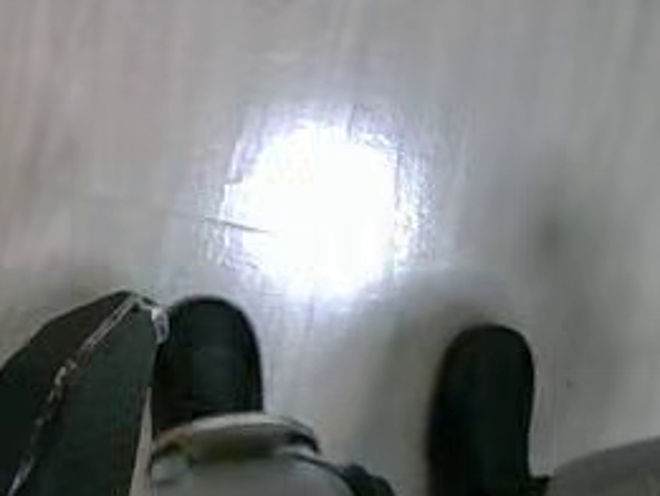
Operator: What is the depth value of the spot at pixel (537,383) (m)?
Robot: approximately 0.704 metres
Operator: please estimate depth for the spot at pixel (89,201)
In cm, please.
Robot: approximately 63.0 centimetres
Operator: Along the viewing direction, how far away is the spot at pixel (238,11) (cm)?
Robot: approximately 62.6 centimetres
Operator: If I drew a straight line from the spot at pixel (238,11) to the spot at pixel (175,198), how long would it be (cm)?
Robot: approximately 12.0 centimetres
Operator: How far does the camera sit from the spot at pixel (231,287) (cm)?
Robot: approximately 65.5 centimetres
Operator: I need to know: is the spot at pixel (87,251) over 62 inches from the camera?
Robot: no
